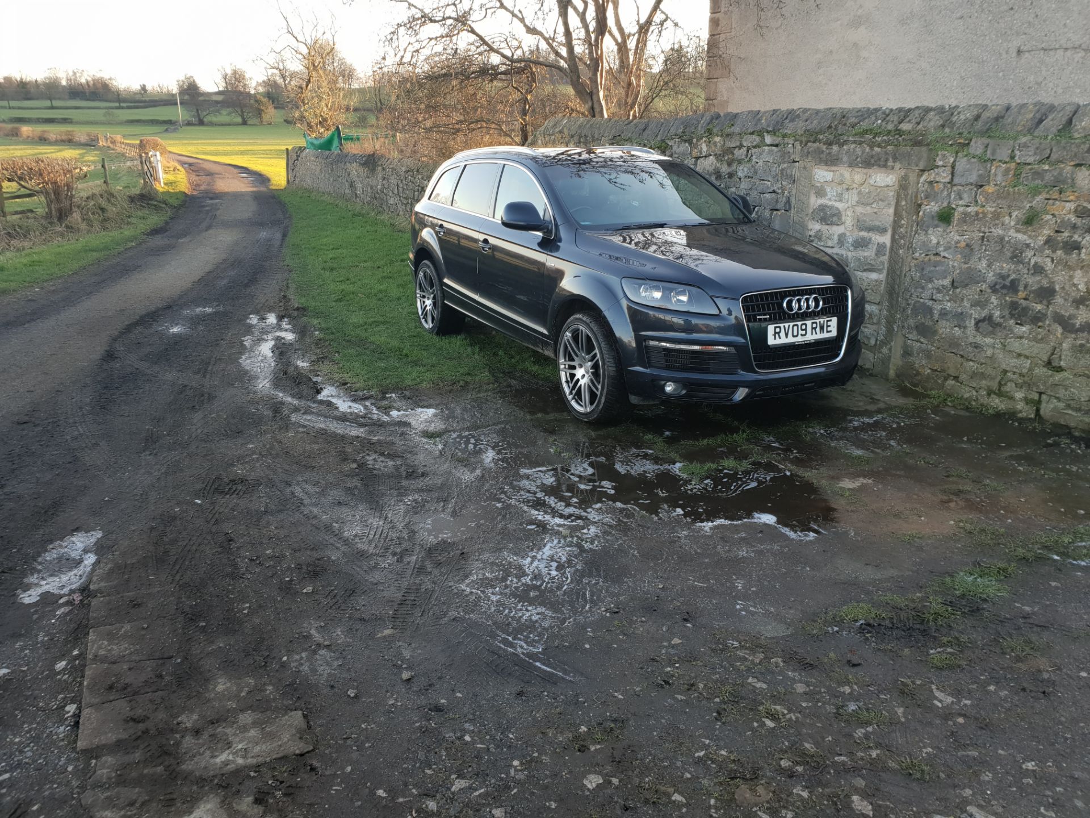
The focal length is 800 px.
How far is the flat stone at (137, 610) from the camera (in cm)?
373.0
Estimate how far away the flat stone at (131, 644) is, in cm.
345.9
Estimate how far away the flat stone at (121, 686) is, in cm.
320.5
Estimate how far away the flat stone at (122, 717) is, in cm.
297.3
